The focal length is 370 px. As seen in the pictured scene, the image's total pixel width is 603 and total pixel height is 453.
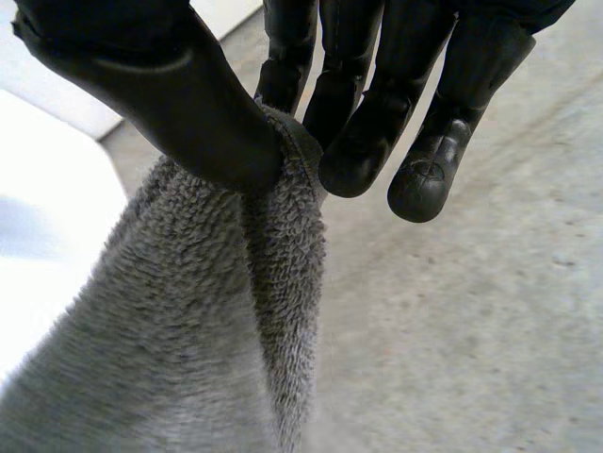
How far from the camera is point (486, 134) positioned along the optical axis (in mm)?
592

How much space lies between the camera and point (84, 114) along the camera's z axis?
0.788 meters

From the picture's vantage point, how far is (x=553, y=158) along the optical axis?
55.3 centimetres

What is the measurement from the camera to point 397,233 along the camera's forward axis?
0.600m

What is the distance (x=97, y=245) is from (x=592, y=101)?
2.653 feet

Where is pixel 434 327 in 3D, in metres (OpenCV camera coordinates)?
(0.203, 0.153, 0.549)

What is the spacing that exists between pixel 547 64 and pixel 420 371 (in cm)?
51.9

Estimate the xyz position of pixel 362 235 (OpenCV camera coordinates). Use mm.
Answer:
(106, 20, 618)

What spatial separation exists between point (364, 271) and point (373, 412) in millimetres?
210

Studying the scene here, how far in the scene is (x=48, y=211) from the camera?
55.9 centimetres

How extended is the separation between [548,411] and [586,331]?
11.7 centimetres

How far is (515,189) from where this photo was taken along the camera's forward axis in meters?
0.559

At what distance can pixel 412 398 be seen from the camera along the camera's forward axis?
53.5 centimetres

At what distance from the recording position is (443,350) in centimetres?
53.7

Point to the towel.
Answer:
(199, 322)
